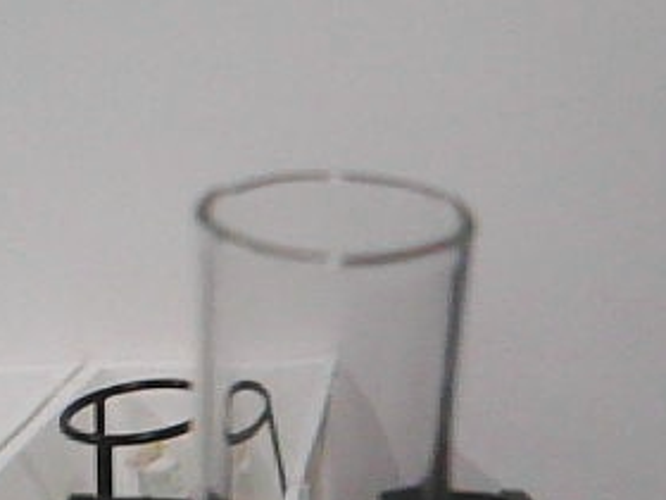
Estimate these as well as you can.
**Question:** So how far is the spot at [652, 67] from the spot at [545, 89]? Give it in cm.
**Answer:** Estimated: 6 cm.

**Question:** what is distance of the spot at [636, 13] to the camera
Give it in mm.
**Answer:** Estimated at 633 mm.

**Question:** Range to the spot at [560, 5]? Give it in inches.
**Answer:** Somewhere near 25 in.

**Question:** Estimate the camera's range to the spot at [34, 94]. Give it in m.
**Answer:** About 0.69 m.

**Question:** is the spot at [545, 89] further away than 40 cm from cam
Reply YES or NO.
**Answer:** YES

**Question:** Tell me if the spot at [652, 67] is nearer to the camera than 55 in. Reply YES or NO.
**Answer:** YES

